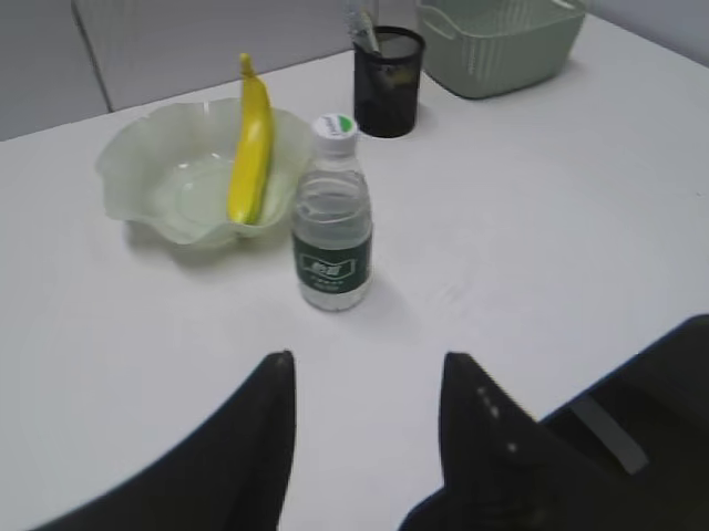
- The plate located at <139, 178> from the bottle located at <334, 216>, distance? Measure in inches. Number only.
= 9.8
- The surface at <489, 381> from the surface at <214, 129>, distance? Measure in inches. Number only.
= 21.4
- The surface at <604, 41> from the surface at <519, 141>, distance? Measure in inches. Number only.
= 13.1
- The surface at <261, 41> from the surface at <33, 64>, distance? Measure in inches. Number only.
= 10.7
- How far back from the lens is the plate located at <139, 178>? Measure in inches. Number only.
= 21.1
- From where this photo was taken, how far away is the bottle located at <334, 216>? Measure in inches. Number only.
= 15.3
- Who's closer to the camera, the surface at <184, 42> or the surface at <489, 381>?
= surface at <489, 381>
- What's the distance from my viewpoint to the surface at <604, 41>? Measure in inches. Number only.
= 33.4
